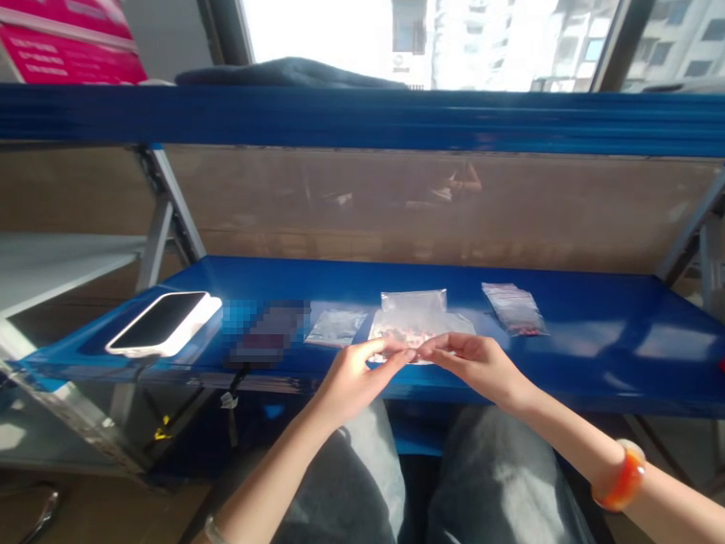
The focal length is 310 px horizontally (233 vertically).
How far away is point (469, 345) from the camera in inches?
12.59

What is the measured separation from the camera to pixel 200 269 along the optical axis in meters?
0.845

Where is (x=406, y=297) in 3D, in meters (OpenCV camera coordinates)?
(0.049, 0.036, 0.326)

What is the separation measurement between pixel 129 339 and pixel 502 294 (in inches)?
24.49

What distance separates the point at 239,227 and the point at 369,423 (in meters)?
1.205

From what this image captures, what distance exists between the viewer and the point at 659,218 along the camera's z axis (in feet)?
3.005

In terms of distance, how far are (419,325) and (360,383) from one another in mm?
239

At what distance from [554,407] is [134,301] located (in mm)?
733

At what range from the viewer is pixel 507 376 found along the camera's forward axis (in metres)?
0.273

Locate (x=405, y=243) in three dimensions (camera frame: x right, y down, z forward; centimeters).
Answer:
(20.0, -17.3, 135.5)

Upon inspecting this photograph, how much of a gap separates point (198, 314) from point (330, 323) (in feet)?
0.694

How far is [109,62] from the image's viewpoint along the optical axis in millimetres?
292

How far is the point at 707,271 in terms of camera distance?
515 mm

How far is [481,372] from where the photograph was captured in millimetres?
281

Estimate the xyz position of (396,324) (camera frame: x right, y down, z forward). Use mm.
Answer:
(62, 117, 532)

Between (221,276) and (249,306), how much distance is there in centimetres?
35.8

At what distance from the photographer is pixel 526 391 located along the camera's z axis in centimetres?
26.5

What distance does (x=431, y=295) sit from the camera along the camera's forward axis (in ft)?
1.060
